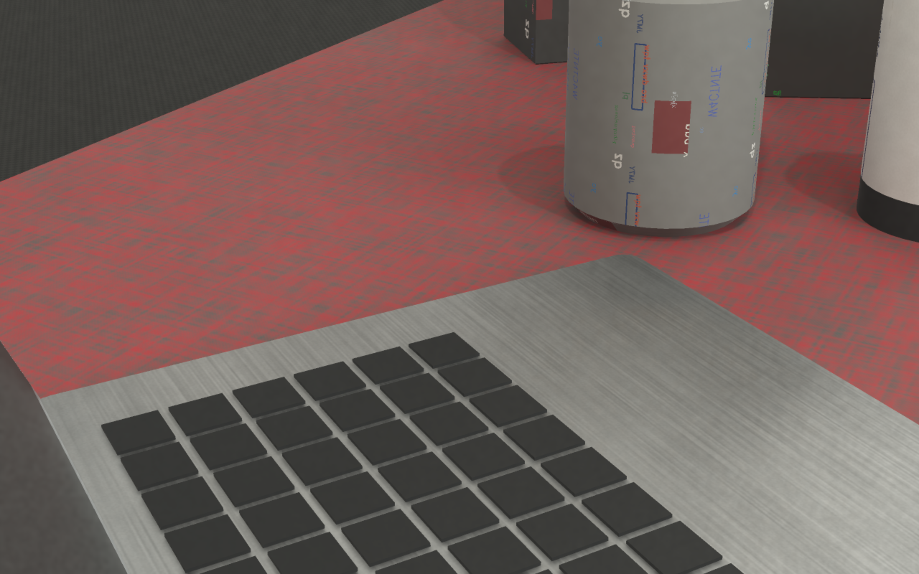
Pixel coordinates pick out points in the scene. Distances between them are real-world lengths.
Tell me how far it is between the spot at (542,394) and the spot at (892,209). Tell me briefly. That's roughly 20.2cm.
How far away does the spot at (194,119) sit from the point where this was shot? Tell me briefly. 63.8cm.
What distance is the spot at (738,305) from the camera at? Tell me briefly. 44.9cm from the camera.
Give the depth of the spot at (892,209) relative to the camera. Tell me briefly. Somewhere near 49.9cm.
